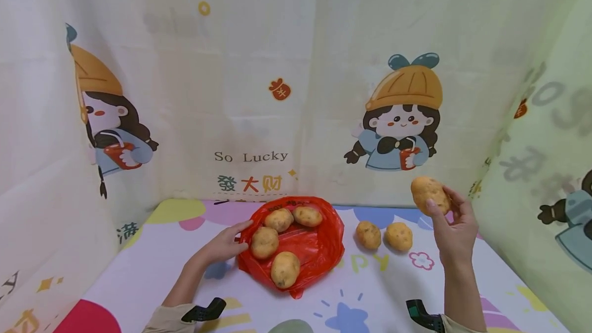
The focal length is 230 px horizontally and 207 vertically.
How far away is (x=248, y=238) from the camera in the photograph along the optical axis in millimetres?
580

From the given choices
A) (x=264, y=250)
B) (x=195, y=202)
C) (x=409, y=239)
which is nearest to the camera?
(x=264, y=250)

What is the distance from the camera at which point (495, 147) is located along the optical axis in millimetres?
686

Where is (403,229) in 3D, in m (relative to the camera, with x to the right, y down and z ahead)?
(0.294, 0.191, 0.618)

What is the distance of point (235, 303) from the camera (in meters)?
0.464

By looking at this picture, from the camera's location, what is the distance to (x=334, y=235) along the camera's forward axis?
595mm

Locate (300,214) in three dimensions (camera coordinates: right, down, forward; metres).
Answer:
(0.012, 0.154, 0.658)

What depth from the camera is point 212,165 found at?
0.679 metres

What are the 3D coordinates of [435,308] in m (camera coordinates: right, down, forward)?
(0.302, 0.342, 0.489)

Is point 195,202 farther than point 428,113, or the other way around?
point 195,202

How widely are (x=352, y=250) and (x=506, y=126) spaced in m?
0.597

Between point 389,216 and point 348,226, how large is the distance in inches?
7.54

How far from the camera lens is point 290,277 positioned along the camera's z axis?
0.483 metres

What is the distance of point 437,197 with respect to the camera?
1.372 feet

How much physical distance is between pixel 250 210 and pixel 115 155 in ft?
1.299

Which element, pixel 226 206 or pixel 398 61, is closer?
pixel 398 61

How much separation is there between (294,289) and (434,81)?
0.673m

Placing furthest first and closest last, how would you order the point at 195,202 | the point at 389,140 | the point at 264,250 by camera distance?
the point at 195,202 > the point at 389,140 > the point at 264,250

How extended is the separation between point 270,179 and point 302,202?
0.435 feet

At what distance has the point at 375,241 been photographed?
59.2cm

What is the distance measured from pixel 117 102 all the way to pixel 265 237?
0.503 m

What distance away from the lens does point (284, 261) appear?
0.497m

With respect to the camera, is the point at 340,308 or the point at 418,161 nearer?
the point at 340,308
